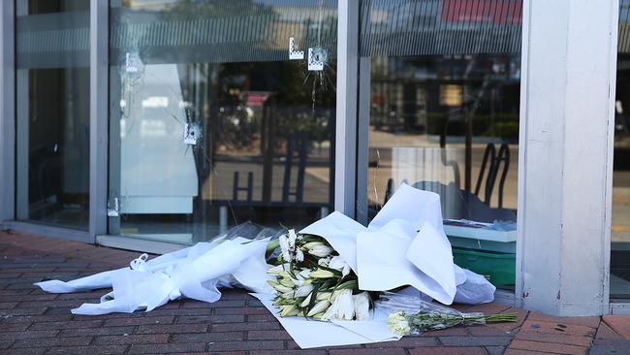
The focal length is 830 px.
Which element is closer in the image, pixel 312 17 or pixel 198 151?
pixel 312 17

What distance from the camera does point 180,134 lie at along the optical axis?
6.89 m

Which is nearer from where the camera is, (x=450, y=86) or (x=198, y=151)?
(x=198, y=151)

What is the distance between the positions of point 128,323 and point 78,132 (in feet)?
12.8

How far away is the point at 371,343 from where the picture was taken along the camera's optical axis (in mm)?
4031

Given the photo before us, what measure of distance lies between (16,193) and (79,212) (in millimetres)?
632

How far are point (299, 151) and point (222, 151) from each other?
956mm

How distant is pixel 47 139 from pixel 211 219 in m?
1.90

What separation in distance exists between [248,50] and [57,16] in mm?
2033

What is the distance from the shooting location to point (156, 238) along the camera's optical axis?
648cm

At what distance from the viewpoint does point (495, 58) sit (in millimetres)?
11844

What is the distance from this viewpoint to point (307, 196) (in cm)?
845

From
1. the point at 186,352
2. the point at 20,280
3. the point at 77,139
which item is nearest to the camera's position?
the point at 186,352

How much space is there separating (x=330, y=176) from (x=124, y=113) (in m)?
2.81

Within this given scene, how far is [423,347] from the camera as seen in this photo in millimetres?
3955

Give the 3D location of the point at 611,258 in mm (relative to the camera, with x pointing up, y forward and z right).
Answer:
(-456, 4664, 1670)

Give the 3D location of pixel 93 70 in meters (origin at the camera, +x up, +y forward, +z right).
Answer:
(0.84, 6.52, -1.75)

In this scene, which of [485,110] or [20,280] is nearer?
[20,280]

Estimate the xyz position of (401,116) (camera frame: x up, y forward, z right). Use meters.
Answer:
(0.93, 12.74, 1.34)

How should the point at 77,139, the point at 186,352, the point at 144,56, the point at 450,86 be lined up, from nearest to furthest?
the point at 186,352 < the point at 144,56 < the point at 77,139 < the point at 450,86

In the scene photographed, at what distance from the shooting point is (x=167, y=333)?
13.9 feet

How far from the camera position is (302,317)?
4449 millimetres

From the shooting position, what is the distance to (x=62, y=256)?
20.6 ft
